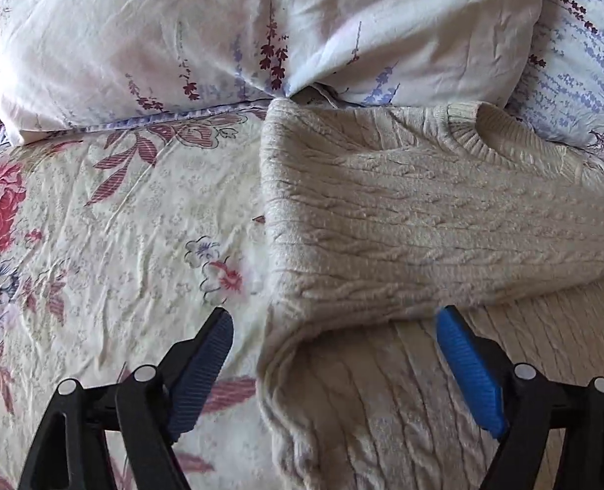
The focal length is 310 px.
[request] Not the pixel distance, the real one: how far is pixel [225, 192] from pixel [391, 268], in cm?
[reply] 10.6
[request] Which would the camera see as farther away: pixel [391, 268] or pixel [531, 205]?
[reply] pixel [531, 205]
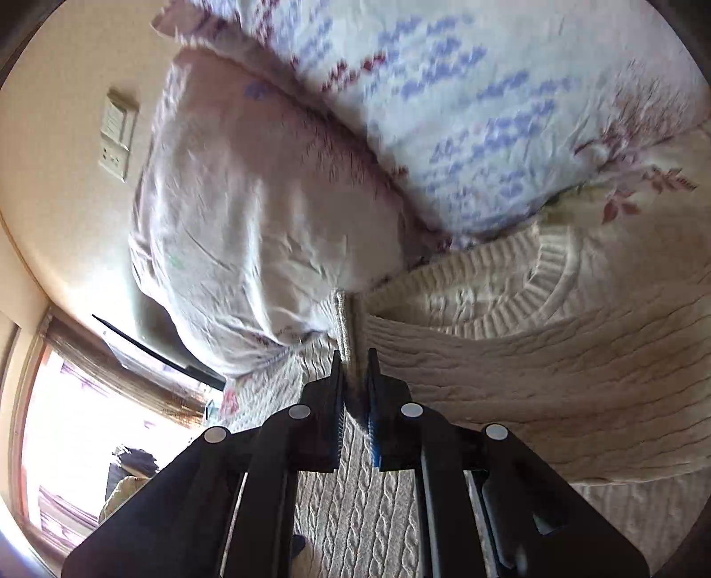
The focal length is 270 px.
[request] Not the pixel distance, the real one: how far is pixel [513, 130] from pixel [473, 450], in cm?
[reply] 17.0
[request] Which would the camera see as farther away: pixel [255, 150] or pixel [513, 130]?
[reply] pixel [255, 150]
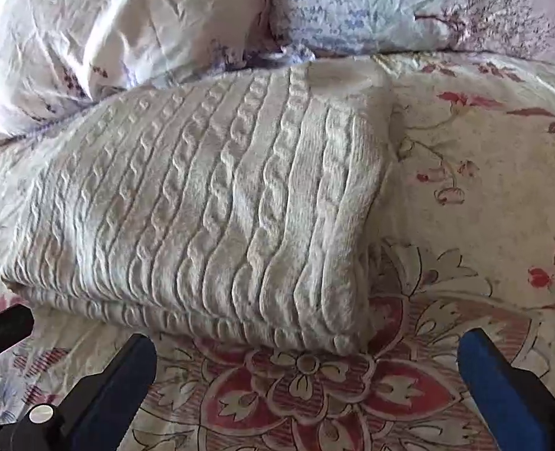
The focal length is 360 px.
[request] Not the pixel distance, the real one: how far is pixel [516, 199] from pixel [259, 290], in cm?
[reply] 15.3
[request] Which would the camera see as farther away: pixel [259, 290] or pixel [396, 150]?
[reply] pixel [396, 150]
